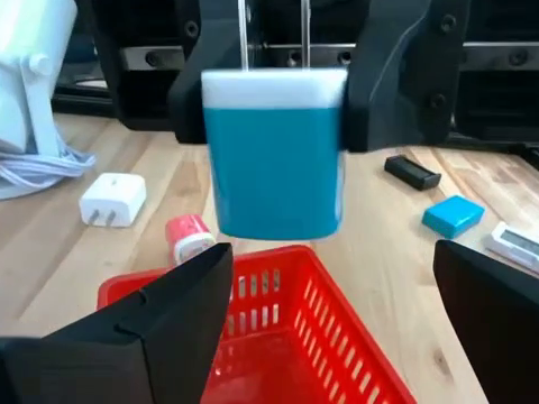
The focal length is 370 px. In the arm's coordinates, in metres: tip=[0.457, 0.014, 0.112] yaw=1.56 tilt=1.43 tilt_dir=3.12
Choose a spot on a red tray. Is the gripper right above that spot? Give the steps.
Red tray: pixel (299, 355)
Where the gripper would land: (343, 260)
Offset right in the image ≈ -0.007 m
Offset up in the image ≈ 0.058 m (measured parallel to the ground, though from here the point appears below the landing spot)
Image right, in the arm's axes = (cos(yaw), sin(yaw)) = (cos(1.56), sin(1.56)) = (0.011, 1.000)
Image up, in the arm's axes = (-sin(yaw), cos(yaw)) = (-1.000, 0.011)
Move = offset right * image right + offset up * image up = -0.007 * (0.011, 1.000) + 0.058 * (-1.000, 0.011) = (-0.058, -0.006) m
New position = tip + move = (0.457, 0.014) + (-0.058, -0.006) = (0.399, 0.008) m
Distance to move = sqrt((-0.058)^2 + (-0.006)^2) = 0.058 m
Lined up (within 0.02 m)? 0.058 >= 0.02, so no
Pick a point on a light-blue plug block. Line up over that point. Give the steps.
Light-blue plug block: pixel (456, 213)
Where the gripper would land: (343, 260)
Offset right in the image ≈ 0.145 m
Offset up in the image ≈ 0.224 m
Image right, in the arm's axes = (cos(yaw), sin(yaw)) = (cos(1.56), sin(1.56)) = (0.011, 1.000)
Image up, in the arm's axes = (-sin(yaw), cos(yaw)) = (-1.000, 0.011)
Move = offset right * image right + offset up * image up = 0.145 * (0.011, 1.000) + 0.224 * (-1.000, 0.011) = (-0.222, 0.147) m
New position = tip + move = (0.457, 0.014) + (-0.222, 0.147) = (0.235, 0.161) m
Distance to move = sqrt((-0.222)^2 + 0.147^2) = 0.266 m
Lined up before the move (within 0.02 m)? 0.266 >= 0.02, so no
